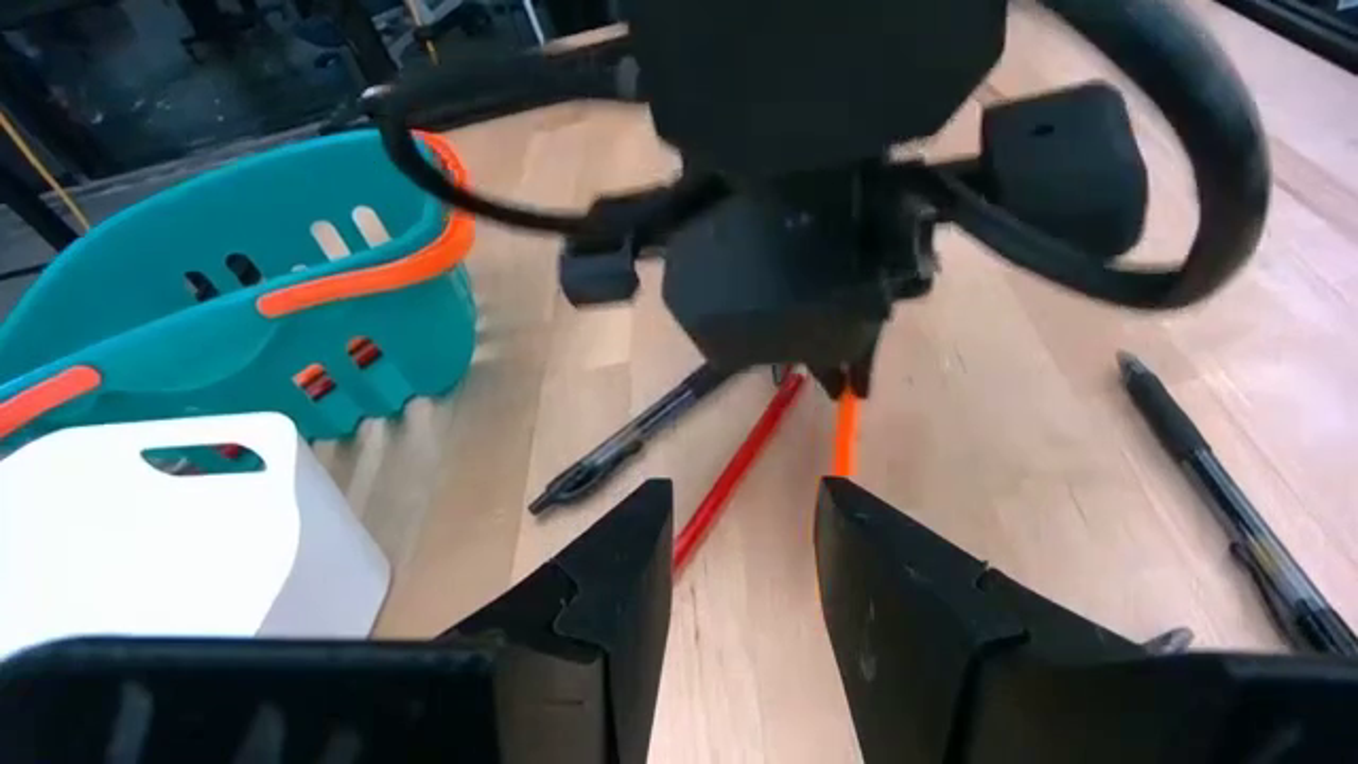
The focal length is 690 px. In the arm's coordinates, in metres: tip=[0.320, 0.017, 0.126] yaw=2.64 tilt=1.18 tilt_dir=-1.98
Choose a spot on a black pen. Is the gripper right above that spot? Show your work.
Black pen: at (1318, 633)
Spot straight below the gripper: below the picture
Gap right in the picture ≈ 0.147 m
Gap up in the picture ≈ 0.029 m
Picture right, in the arm's axes = (cos(yaw), sin(yaw)) = (cos(2.64), sin(2.64)) = (-0.877, 0.481)
Picture up, in the arm's axes = (-sin(yaw), cos(yaw)) = (-0.481, -0.877)
Move = gap right × picture right + gap up × picture up = 0.147 × (-0.877, 0.481) + 0.029 × (-0.481, -0.877) = (-0.143, 0.045) m
New position = tip + move = (0.320, 0.017) + (-0.143, 0.045) = (0.177, 0.062) m
Length of the move = √((-0.143)² + 0.045²) = 0.150 m
Lined up (within 0.02 m)? 0.150 ≥ 0.02, so no
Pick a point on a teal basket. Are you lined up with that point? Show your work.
Teal basket: at (196, 315)
Spot straight below the gripper: below the picture
Gap right in the picture ≈ -0.217 m
Gap up in the picture ≈ 0.152 m
Picture right, in the arm's axes = (cos(yaw), sin(yaw)) = (cos(2.64), sin(2.64)) = (-0.877, 0.481)
Picture up, in the arm's axes = (-sin(yaw), cos(yaw)) = (-0.481, -0.877)
Move = gap right × picture right + gap up × picture up = -0.217 × (-0.877, 0.481) + 0.152 × (-0.481, -0.877) = (0.117, -0.238) m
New position = tip + move = (0.320, 0.017) + (0.117, -0.238) = (0.437, -0.221) m
Length of the move = √(0.117² + (-0.238)²) = 0.265 m
Lined up (within 0.02 m)? 0.265 ≥ 0.02, so no
